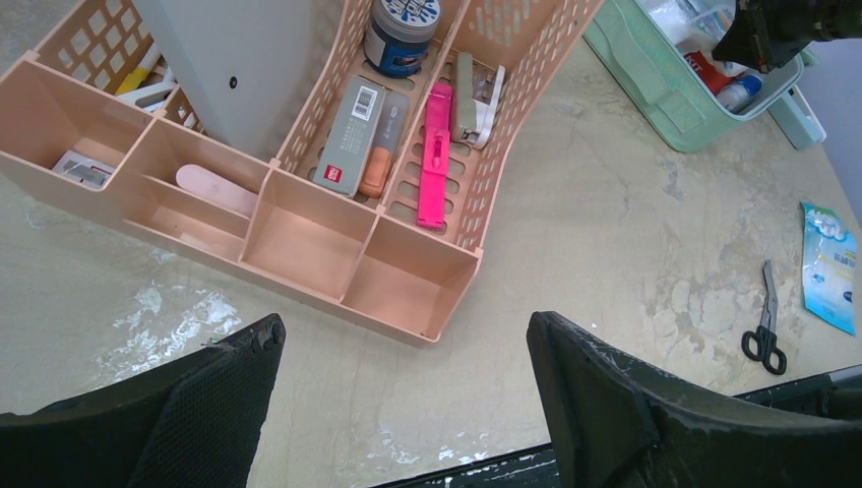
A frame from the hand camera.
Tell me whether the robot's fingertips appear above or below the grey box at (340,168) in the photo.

Below.

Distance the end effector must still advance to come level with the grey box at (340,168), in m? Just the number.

0.200

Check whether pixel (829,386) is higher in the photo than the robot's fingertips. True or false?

False.

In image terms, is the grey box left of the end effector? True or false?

True.

